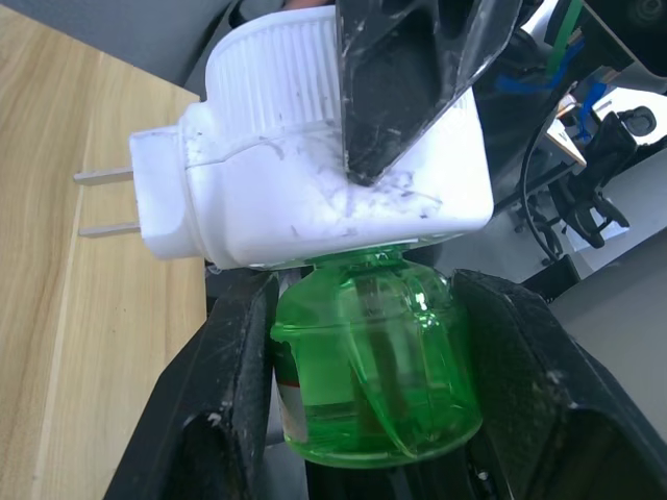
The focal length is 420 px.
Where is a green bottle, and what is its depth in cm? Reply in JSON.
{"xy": [369, 333], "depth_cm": 7.3}
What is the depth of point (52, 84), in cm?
35.7
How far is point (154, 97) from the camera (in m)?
0.433
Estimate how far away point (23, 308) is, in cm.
25.6
